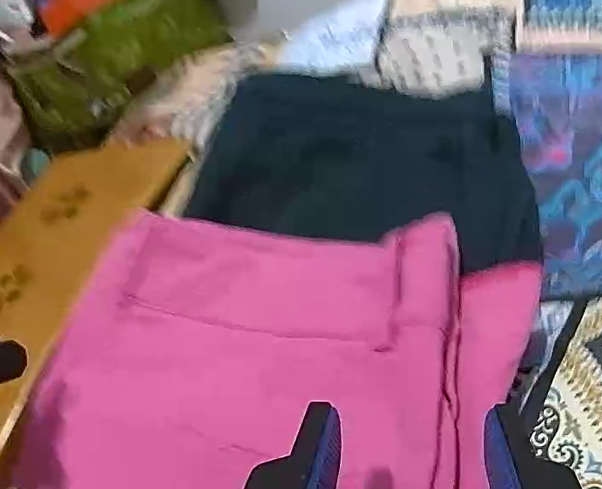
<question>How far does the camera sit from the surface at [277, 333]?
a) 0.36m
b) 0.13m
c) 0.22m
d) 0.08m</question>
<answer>c)</answer>
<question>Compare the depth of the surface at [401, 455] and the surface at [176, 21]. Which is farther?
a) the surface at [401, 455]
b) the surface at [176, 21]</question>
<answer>b)</answer>
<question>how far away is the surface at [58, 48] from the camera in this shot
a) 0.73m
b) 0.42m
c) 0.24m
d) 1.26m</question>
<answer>d)</answer>
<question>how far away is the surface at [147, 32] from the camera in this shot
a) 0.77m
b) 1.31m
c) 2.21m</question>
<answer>b)</answer>
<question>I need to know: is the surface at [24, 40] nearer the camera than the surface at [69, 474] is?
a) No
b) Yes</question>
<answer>a)</answer>
